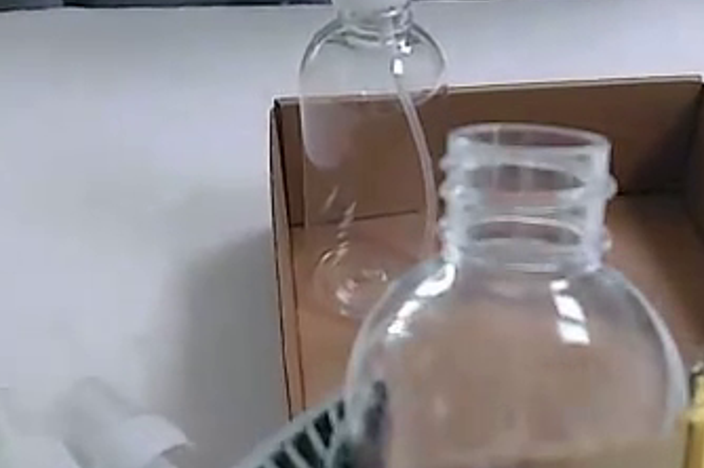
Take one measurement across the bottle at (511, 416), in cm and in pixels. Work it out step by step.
Actual span ≈ 4.2 cm
Endpoints: (346, 418), (681, 415)
Apparent span = √((681 - 346)² + (418 - 415)²) = 335 px
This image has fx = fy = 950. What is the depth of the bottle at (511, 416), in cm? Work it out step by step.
Depth = focal length × actual span / apparent span = 950 × 4.2 / 335 = 11.9 cm
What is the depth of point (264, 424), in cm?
32.8
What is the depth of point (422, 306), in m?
0.12
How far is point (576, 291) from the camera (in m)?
0.12
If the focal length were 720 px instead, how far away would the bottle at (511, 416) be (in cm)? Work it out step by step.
Depth = focal length × actual span / apparent span = 720 × 4.2 / 335 = 9.0 cm
